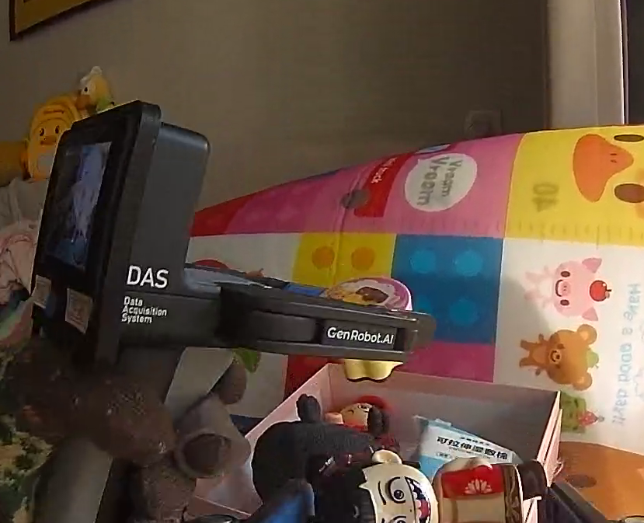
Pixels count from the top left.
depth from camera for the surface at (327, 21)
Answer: The distance between the lens and the surface at (327, 21) is 135.8 cm.
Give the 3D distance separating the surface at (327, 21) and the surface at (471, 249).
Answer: distance from the surface at (327, 21) to the surface at (471, 249) is roughly 104.2 cm
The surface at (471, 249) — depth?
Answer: In camera coordinates, the surface at (471, 249) has a depth of 50.7 cm.
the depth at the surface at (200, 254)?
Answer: The distance between the lens and the surface at (200, 254) is 62.8 cm.
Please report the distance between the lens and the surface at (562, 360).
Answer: In this image, the depth of the surface at (562, 360) is roughly 46.5 cm.
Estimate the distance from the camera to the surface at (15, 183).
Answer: The camera sees the surface at (15, 183) at a depth of 163.7 cm.
